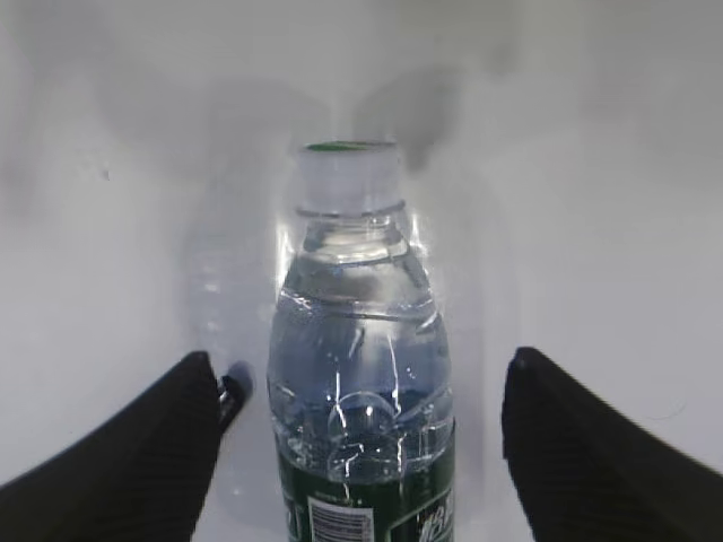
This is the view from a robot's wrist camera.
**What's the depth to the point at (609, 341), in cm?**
21.3 cm

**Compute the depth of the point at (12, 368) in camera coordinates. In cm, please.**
22.0 cm

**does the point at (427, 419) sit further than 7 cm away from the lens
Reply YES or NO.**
YES

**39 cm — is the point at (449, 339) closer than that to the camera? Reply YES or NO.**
YES

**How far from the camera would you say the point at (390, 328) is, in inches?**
6.2 in

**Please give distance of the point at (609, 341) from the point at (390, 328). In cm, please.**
10.3 cm

